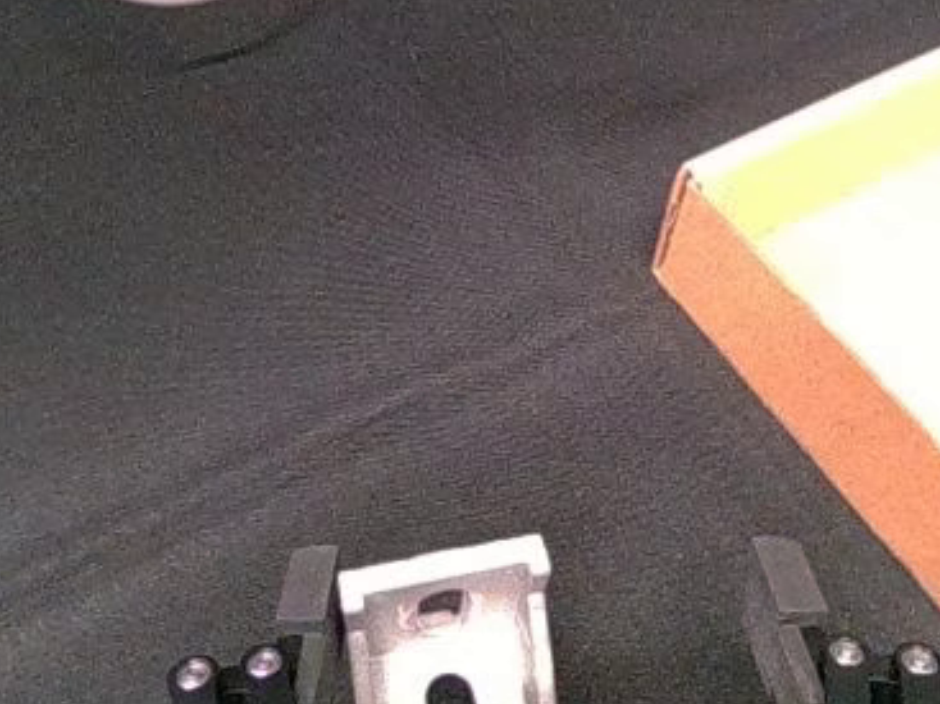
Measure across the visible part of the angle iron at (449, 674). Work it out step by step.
True span ≈ 3.6 cm
Edges: (352, 691), (552, 657)
Span in pixels = √((552 - 352)² + (691 - 657)²) = 203 px
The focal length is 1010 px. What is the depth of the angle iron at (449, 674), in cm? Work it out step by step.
Depth = focal length × true span / span in pixels = 1010 × 3.6 / 203 = 17.9 cm
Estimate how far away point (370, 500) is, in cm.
21.8
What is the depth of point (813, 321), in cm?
21.1
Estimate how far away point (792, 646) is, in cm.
14.2
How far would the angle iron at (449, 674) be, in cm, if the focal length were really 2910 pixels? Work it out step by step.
Depth = focal length × true span / span in pixels = 2910 × 3.6 / 203 = 51.6 cm
